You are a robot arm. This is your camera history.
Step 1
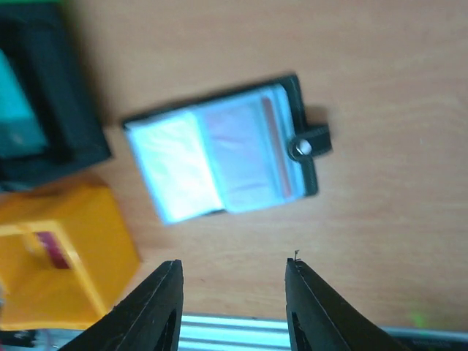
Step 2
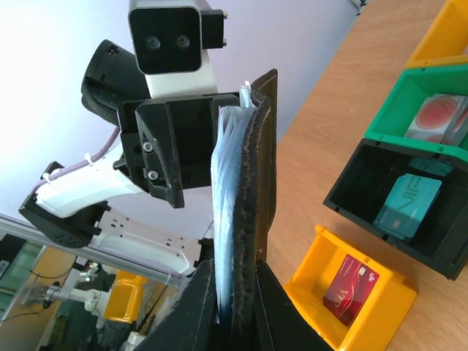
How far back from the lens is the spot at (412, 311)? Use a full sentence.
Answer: The z-distance from the camera to the spot at (412, 311) is 351 mm.
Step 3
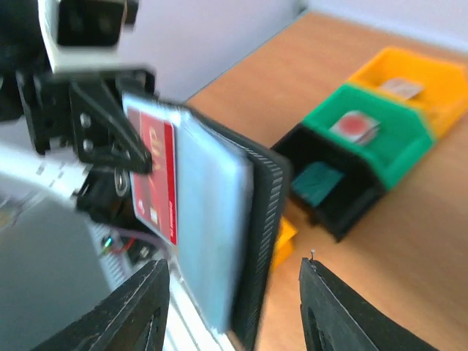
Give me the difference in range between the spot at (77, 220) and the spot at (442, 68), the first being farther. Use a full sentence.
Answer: Along the depth axis, the spot at (77, 220) lies beyond the spot at (442, 68) by 156 mm.
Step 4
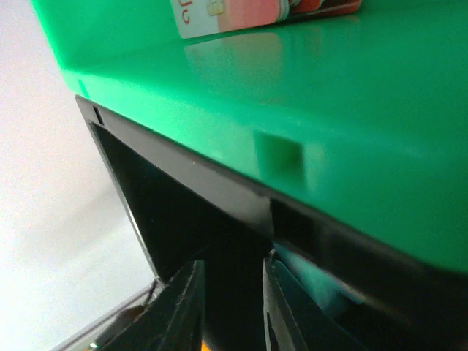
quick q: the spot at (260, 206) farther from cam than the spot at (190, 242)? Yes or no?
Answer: no
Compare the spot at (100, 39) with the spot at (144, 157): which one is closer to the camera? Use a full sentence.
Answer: In this photo, of the spot at (100, 39) and the spot at (144, 157), the one closer to the camera is the spot at (144, 157).
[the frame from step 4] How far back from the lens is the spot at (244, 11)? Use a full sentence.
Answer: By my estimate, the spot at (244, 11) is 81 mm from the camera.
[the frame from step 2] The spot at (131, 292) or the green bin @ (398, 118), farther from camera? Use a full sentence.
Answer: Comparing how far the spot at (131, 292) and the green bin @ (398, 118) are from the camera, the farther is the spot at (131, 292).
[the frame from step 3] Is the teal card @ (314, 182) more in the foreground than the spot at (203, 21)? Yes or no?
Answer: yes
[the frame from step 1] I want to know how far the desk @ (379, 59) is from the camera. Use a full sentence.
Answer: The distance between the lens and the desk @ (379, 59) is 201 mm.
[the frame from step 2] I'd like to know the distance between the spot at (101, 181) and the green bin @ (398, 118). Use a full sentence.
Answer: The real-world distance between the spot at (101, 181) and the green bin @ (398, 118) is approximately 440 mm.
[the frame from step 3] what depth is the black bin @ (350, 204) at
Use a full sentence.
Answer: The distance from the camera to the black bin @ (350, 204) comes out to 476 mm.
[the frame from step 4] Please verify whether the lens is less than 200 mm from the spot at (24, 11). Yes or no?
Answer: no
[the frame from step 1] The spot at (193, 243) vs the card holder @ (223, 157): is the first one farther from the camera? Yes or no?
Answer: yes
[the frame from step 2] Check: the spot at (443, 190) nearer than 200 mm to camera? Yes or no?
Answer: no
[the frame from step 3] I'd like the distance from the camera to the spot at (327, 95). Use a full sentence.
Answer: From the lens, the spot at (327, 95) is about 640 mm away.
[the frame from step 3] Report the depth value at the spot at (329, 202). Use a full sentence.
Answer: The spot at (329, 202) sits 489 mm from the camera.
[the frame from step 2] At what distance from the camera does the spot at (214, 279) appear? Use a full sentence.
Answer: The spot at (214, 279) is at a depth of 79 mm.
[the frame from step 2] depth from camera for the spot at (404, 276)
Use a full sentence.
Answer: The camera sees the spot at (404, 276) at a depth of 376 mm.
